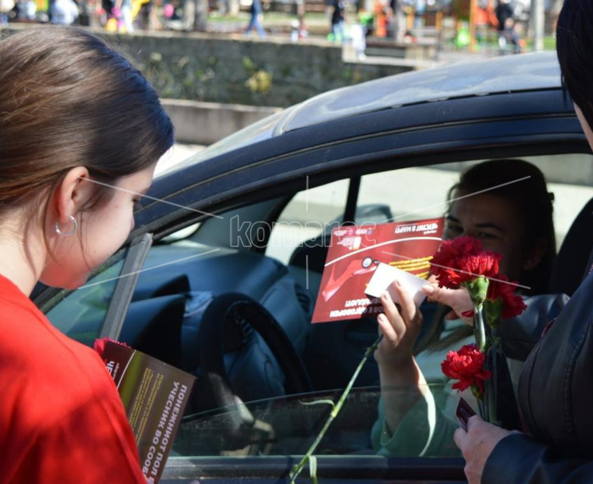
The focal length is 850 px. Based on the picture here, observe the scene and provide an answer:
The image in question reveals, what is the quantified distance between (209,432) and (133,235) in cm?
45

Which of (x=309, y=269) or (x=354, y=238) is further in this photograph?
(x=309, y=269)

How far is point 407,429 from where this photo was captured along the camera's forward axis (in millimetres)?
1816

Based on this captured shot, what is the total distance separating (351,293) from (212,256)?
3.52 feet

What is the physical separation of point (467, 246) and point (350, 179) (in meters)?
0.53

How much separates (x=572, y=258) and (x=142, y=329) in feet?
3.66

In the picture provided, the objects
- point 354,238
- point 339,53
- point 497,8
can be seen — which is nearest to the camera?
point 354,238

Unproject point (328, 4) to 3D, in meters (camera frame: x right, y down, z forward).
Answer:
(1.67, -12.32, 44.04)

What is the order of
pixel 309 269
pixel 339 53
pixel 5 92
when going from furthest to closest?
pixel 339 53, pixel 309 269, pixel 5 92

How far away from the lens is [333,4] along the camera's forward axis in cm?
2281

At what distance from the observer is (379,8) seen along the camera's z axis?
86.5ft

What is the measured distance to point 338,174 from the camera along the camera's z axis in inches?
68.9

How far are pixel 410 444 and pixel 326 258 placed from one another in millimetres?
436

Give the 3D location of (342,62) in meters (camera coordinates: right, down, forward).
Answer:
(0.58, -2.24, 10.62)

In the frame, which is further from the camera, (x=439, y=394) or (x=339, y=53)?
(x=339, y=53)

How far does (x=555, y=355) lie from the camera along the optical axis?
3.57ft

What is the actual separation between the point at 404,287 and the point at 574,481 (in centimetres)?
80

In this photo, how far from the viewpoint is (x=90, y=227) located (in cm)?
115

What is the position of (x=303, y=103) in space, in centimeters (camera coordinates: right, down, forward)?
(2, -37, 227)

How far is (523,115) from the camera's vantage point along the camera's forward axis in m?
1.70

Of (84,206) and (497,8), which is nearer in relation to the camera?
(84,206)

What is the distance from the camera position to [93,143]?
1093 millimetres

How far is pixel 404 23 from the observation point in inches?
1032
